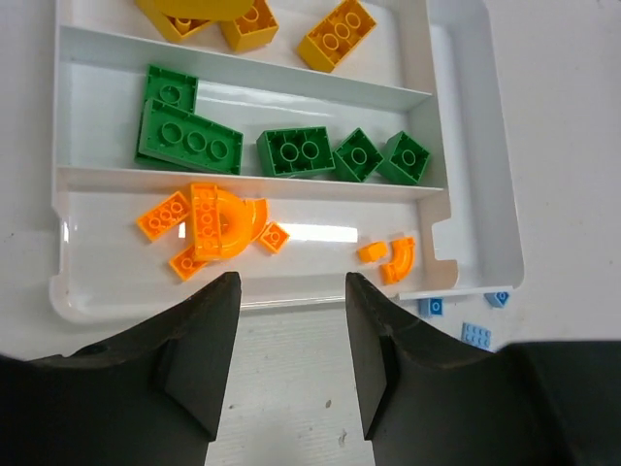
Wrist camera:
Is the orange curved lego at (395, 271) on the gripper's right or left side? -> Right.
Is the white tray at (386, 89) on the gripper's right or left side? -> Right.
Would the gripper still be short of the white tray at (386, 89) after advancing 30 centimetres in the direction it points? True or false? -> False.
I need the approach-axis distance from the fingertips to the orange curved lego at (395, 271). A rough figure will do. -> About 8 centimetres.
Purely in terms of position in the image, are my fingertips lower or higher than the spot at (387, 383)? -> Higher.
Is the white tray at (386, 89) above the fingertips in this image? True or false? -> True.
